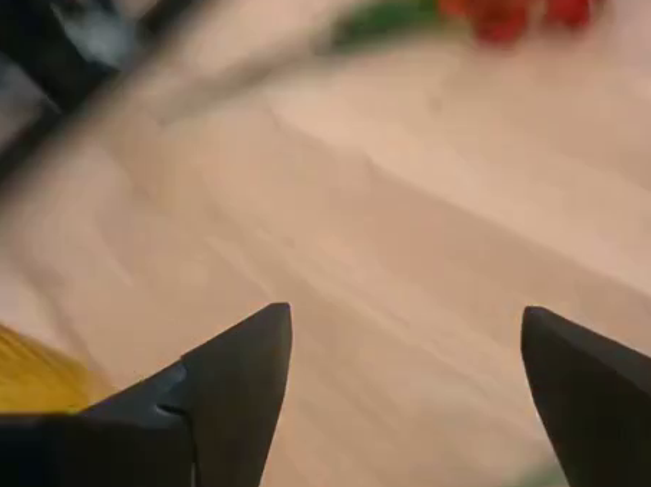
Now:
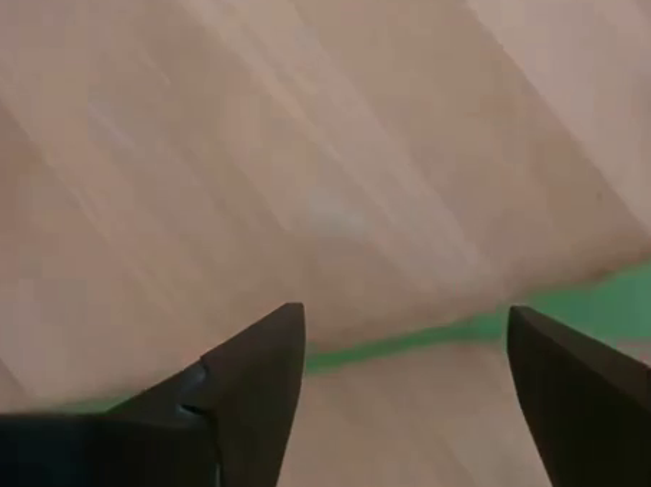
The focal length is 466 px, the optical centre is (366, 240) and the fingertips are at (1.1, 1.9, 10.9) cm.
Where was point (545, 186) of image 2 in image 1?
[601, 318]
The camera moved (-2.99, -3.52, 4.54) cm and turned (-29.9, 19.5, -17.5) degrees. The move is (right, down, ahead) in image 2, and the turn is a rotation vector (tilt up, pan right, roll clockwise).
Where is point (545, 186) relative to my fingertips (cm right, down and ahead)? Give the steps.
Match in image 1: (601, 318)
Lens distortion: small
With the camera's turn undone = (601, 318) rotated by (29.9, -19.5, 17.5) degrees = (433, 113)
Disparity in x = 433 - 545 = -112 px
Pixels from centre = 433 - 366 = 67 px
Depth = (focal length * move right - pixels from centre * move ahead) / disparity = (466 * (-2.99) - 67 * 4.54) / (-112) = (-1393.34 - 304.18) / (-112) = -1697.52 / (-112) = 15.2 cm
Right of the camera = (x - centre x) * depth / focal length = (545 - 366) * 15.2 / 466 = 5.8 cm
Down from the camera = (y - centre y) * depth / focal length = (186 - 240) * 15.2 / 466 = -1.8 cm
Offset = (right, down, depth) - fingertips = (5.8, -1.8, 15.2) - (1.1, 1.9, 10.9) = (4.7, -3.7, 4.3) cm
Between the fingers? no
